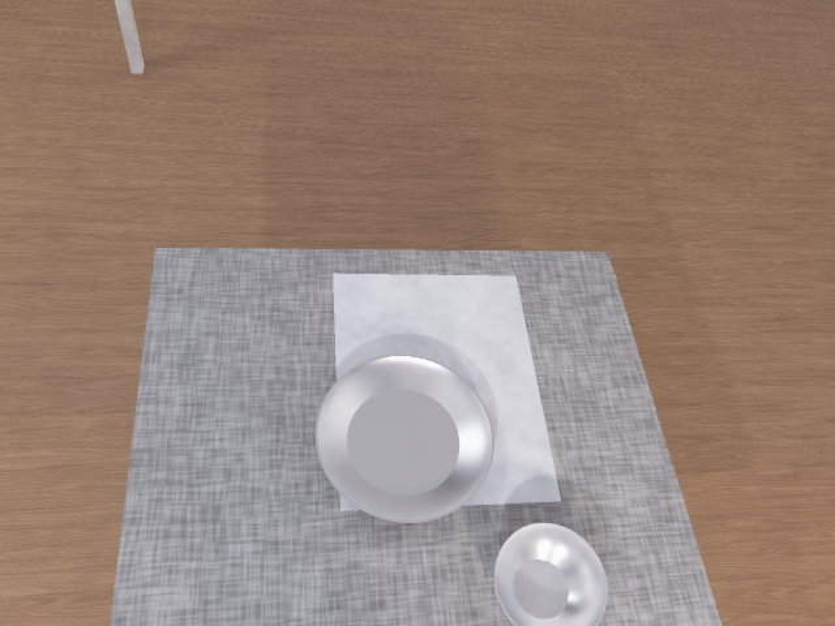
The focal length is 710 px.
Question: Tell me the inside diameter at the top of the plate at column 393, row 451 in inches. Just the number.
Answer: 9

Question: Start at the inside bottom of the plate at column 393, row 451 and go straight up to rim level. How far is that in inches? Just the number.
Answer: 1

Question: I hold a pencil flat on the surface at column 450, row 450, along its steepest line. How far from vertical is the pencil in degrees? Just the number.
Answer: 90

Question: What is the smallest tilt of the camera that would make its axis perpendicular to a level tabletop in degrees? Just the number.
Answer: 34

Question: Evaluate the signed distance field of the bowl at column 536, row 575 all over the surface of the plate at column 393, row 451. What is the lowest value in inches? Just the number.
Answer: 3

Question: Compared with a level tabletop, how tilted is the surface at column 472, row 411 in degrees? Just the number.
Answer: 32

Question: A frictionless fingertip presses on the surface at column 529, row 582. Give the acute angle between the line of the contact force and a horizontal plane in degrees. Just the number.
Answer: 90

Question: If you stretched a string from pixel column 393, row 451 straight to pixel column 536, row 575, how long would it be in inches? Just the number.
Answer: 10

